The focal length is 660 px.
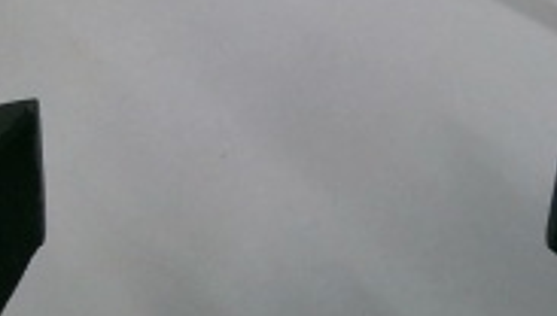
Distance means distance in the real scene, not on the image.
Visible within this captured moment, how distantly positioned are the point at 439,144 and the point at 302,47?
4.5 centimetres

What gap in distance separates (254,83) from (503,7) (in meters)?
0.071

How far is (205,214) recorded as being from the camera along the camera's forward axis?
151mm

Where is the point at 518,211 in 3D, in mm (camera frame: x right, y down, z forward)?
(51, 11, 148)

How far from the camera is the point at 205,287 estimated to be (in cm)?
14.2

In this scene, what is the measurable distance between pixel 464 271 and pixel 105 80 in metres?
0.100

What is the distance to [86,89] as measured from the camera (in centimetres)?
17.2

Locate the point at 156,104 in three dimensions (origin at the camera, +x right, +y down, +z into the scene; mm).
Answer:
(-32, -14, 169)

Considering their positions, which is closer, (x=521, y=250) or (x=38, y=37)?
(x=521, y=250)

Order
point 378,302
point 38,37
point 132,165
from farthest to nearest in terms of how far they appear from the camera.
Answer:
point 38,37, point 132,165, point 378,302

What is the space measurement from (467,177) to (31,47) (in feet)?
0.398

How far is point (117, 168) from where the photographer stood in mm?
159

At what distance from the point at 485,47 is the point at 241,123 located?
0.066m

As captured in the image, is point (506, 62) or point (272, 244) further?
point (506, 62)

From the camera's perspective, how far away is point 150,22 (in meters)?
0.184

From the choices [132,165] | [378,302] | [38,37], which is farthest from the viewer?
[38,37]

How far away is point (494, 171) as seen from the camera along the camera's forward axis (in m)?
0.154

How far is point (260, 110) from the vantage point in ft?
0.544

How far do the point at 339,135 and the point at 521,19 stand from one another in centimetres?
6.2

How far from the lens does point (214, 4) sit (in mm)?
187

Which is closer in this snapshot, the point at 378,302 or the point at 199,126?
the point at 378,302

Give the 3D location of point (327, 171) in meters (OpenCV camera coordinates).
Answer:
(0.011, 0.003, 0.156)

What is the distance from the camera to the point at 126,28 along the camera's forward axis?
0.184 m
